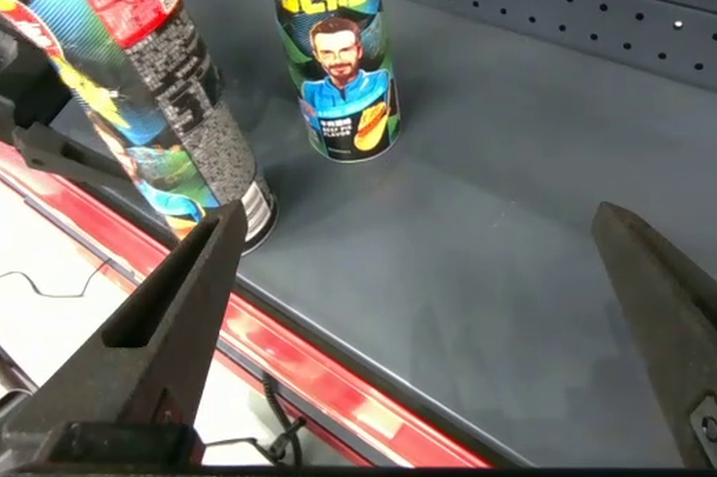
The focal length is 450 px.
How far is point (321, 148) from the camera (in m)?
0.294
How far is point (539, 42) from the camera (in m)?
0.344
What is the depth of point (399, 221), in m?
0.260
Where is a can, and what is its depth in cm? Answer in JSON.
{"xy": [331, 22], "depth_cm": 22.8}
